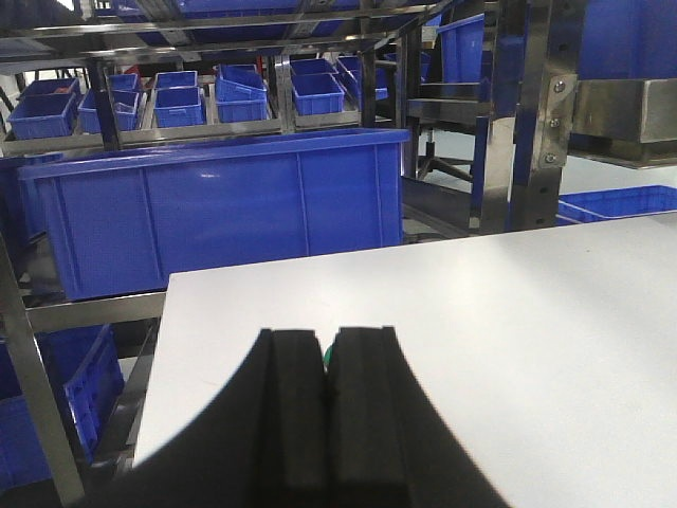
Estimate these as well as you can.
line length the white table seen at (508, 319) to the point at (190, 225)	386 mm.
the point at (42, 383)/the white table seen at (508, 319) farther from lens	The point at (42, 383).
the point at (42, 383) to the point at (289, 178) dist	434 mm.
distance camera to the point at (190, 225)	653 mm.
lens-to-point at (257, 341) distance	111 mm.
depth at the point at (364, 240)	695 mm.
